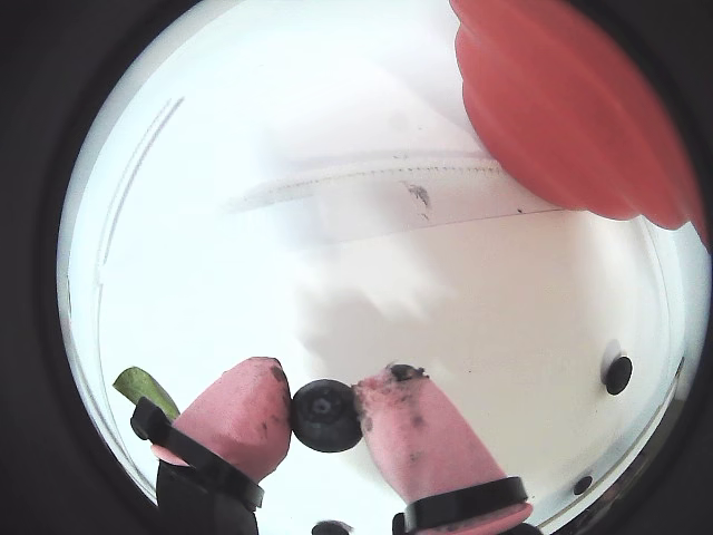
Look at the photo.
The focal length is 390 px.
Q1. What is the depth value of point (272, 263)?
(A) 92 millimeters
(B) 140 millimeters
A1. B

